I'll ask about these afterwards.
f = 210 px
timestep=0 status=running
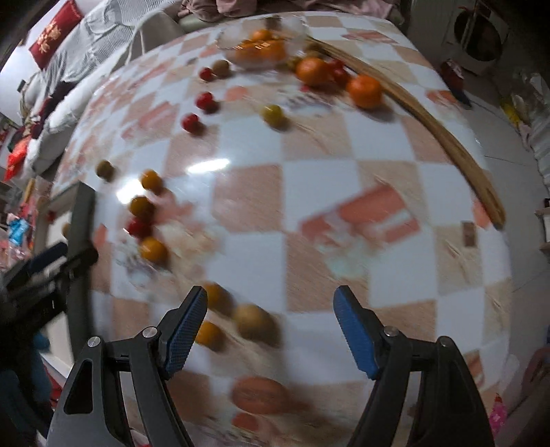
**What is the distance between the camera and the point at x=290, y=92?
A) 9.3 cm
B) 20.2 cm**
B)

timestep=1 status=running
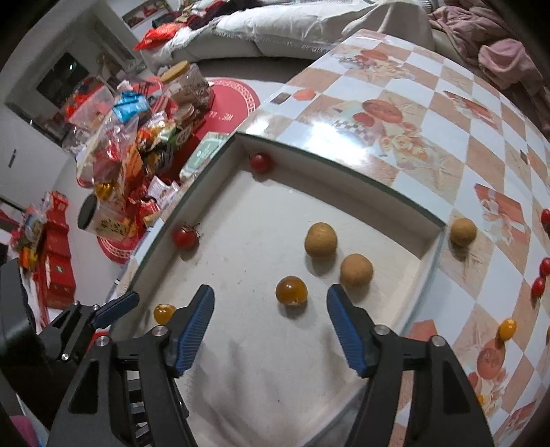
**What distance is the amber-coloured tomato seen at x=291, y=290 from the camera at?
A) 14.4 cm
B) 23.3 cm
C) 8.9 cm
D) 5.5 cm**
A)

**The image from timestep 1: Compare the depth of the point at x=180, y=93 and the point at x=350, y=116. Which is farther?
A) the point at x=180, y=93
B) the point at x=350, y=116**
A)

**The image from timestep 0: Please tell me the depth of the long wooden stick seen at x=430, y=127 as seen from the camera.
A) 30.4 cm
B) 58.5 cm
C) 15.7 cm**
C)

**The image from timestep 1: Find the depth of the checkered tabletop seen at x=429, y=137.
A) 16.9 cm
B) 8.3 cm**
A)

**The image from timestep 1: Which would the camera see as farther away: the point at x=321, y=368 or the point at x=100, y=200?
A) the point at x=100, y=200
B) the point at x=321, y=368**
A)

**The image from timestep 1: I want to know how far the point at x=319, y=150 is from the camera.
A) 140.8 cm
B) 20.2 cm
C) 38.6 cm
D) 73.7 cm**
B)

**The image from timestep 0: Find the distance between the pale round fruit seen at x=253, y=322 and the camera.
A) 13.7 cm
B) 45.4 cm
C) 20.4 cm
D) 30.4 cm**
A)

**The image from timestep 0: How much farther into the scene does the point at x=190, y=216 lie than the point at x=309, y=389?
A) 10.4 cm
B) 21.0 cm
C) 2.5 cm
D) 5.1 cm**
D)

